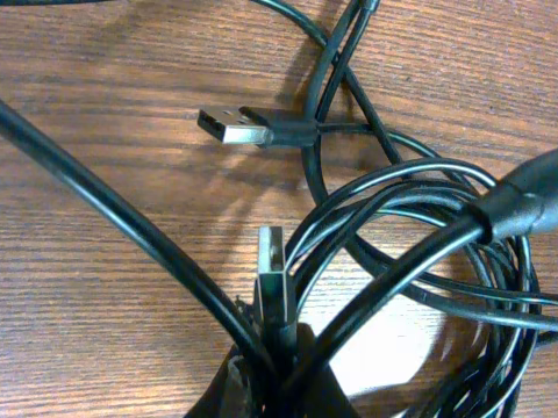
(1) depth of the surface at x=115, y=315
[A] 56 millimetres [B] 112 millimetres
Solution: [B]
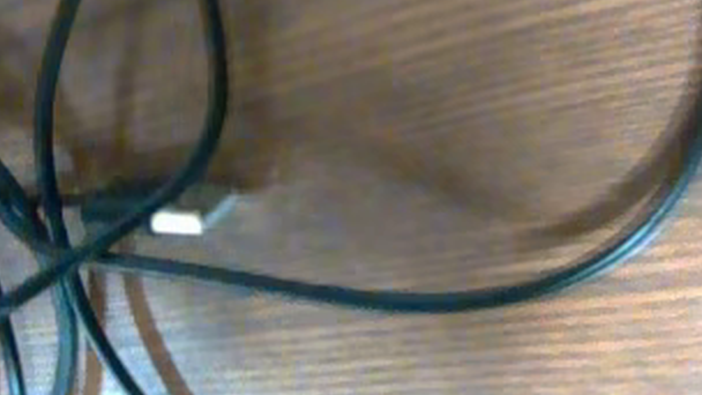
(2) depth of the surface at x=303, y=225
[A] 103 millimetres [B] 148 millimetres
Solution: [B]
